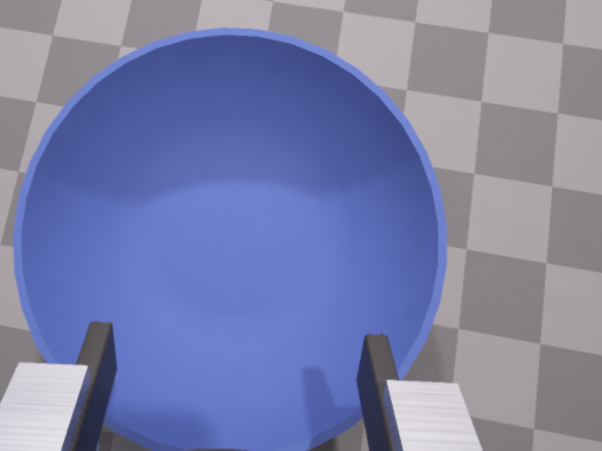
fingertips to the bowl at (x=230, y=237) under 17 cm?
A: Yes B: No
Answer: A
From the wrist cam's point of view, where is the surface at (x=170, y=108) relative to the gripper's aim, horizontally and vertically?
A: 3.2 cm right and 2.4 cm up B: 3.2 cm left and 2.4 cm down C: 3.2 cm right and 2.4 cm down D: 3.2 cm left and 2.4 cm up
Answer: D
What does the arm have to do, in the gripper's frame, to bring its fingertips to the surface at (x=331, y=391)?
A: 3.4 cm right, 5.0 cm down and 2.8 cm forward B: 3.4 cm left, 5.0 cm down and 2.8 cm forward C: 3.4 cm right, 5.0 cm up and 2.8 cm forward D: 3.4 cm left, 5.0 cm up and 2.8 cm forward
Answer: A
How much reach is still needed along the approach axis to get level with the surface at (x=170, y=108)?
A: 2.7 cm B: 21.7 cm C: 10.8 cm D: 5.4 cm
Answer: C
